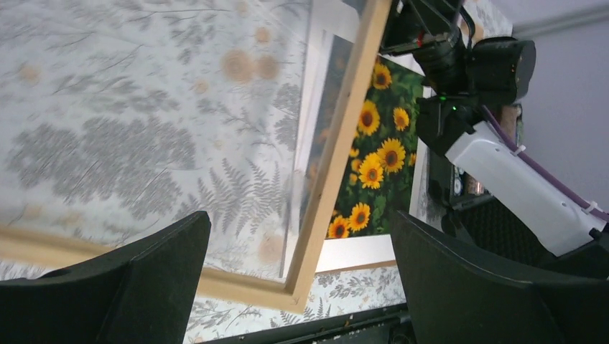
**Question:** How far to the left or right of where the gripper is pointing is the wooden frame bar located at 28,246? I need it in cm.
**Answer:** For the wooden frame bar located at 28,246: 21.5 cm to the left.

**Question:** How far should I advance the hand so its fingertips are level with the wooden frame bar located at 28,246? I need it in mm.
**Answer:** 29 mm along the approach axis.

